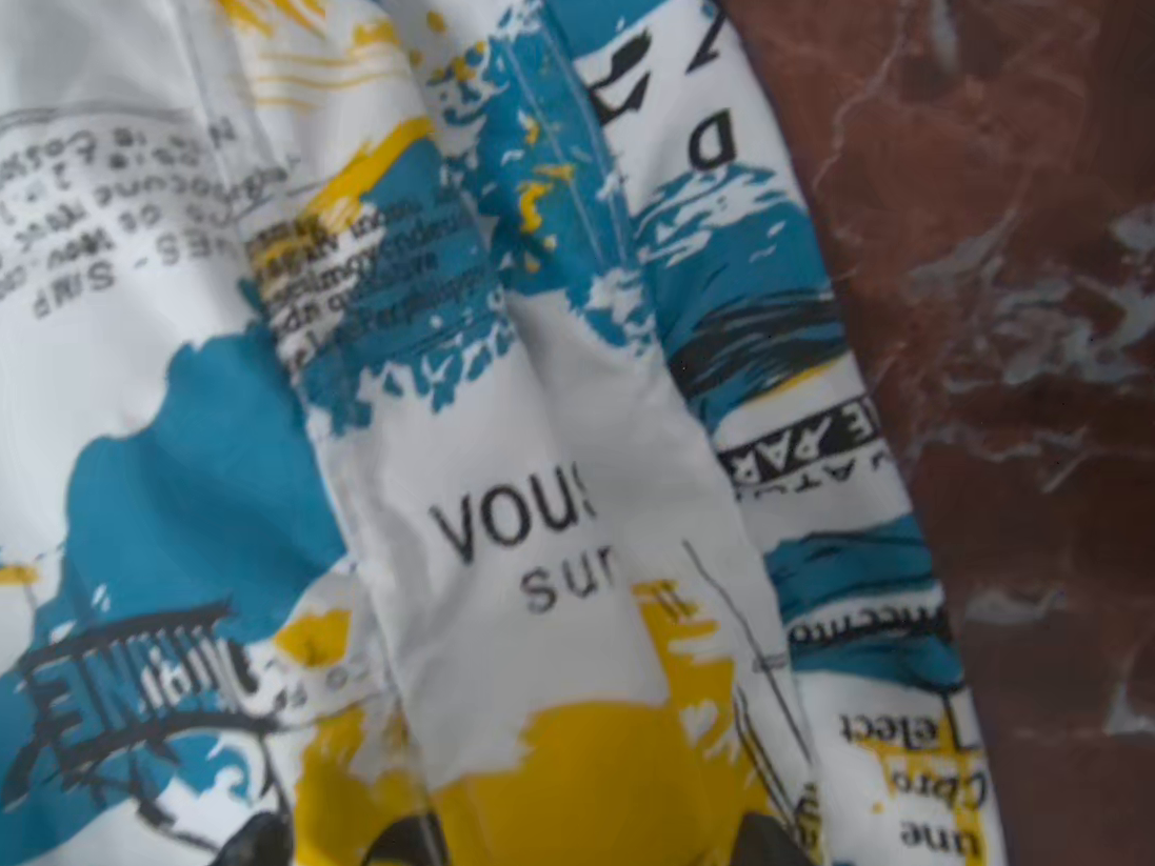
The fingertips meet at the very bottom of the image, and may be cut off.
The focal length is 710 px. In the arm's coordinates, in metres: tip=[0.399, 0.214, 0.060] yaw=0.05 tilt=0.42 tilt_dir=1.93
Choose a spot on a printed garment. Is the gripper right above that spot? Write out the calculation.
Printed garment: at (292, 442)
Spot straight below the gripper: (501, 815)
Gap right in the image ≈ -0.032 m
Gap up in the image ≈ 0.049 m
Image right, in the arm's axes = (cos(yaw), sin(yaw)) = (cos(0.05), sin(0.05)) = (0.999, 0.050)
Image up, in the arm's axes = (-sin(yaw), cos(yaw)) = (-0.050, 0.999)
Move = gap right × image right + gap up × image up = -0.032 × (0.999, 0.050) + 0.049 × (-0.050, 0.999) = (-0.034, 0.047) m
Target = tip + move = (0.399, 0.214) + (-0.034, 0.047) = (0.365, 0.261) m
Distance to move = √((-0.034)² + 0.047²) = 0.058 m
Lined up (within 0.02 m)? 0.058 ≥ 0.02, so no
